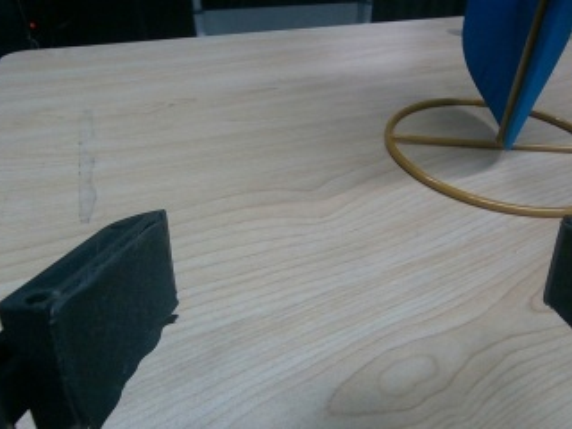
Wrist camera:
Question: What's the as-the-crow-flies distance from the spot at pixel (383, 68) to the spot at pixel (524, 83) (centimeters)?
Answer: Approximately 20.0 cm.

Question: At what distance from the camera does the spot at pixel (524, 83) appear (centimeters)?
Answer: Approximately 22.1 cm.

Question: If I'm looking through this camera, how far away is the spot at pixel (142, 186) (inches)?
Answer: Approximately 9.4 in.

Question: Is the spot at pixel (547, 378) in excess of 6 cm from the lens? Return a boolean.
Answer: True

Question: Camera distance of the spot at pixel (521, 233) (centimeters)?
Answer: Approximately 19.6 cm.

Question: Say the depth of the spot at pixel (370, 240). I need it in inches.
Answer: Approximately 7.7 in.

